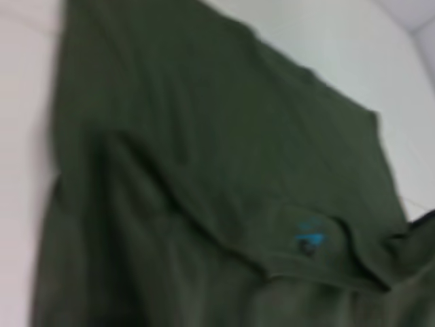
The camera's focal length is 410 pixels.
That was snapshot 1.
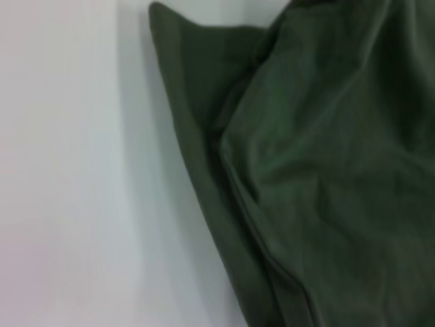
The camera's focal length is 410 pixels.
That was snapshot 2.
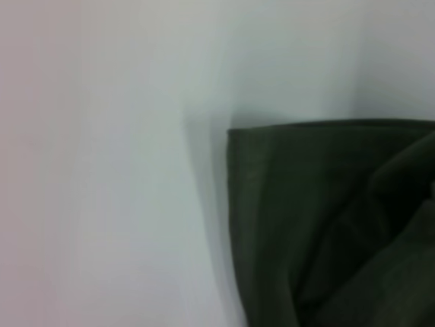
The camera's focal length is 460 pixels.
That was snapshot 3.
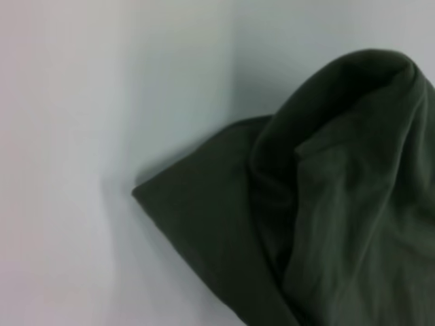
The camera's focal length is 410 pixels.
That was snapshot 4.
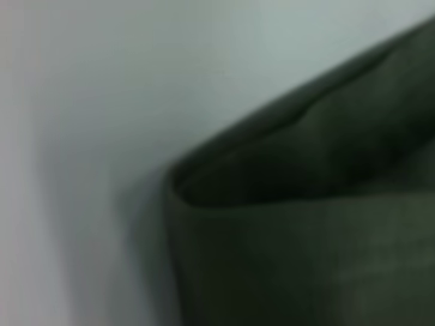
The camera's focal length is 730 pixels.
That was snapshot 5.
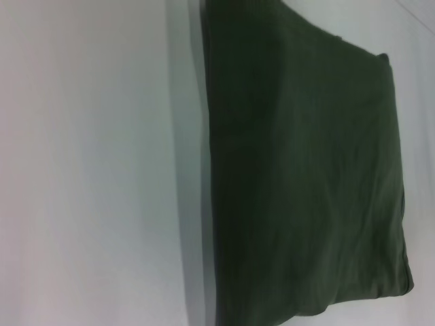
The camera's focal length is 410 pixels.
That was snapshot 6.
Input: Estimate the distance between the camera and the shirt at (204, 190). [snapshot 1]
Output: About 34.7 centimeters.
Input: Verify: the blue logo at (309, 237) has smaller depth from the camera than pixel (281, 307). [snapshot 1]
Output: No.
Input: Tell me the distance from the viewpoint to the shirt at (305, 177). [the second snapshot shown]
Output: About 23.5 centimeters.
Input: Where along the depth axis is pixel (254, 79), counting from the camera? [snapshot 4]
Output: About 24.5 centimeters.
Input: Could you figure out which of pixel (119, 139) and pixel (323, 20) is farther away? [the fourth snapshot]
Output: Pixel (323, 20).
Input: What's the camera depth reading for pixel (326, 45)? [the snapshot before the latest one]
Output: About 23.9 centimeters.
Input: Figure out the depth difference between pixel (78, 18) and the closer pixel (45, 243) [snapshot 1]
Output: About 9.6 centimeters.
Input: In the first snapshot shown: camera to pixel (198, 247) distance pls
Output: About 31.4 centimeters.
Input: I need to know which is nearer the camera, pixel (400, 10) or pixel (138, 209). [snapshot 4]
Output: Pixel (138, 209).
